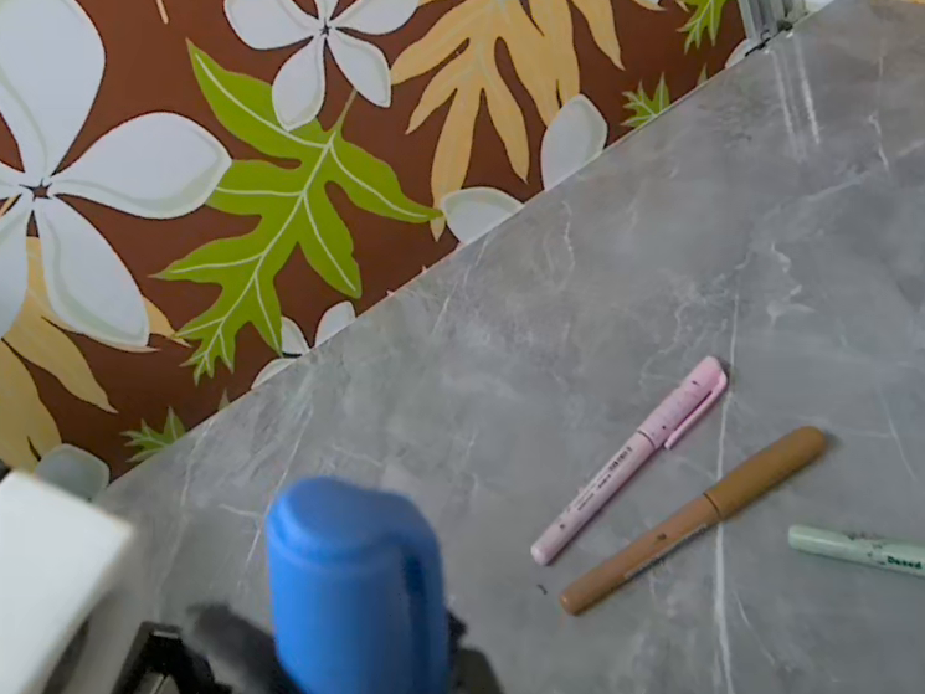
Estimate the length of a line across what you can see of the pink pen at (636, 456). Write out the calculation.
Real size ≈ 13.7 cm
Endpoints: (536, 561), (725, 365)
Apparent size = √((725 - 536)² + (561 - 365)²) = 272 px
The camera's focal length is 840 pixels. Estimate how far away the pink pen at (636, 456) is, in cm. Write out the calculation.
Depth = focal length · real size / apparent size = 840 · 13.7 / 272 = 42.3 cm
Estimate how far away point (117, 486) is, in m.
0.606
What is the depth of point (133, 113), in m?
0.592
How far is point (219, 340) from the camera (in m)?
0.674
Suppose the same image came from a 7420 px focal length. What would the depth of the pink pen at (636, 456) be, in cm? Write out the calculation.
Depth = focal length · real size / apparent size = 7420 · 13.7 / 272 = 373.7 cm
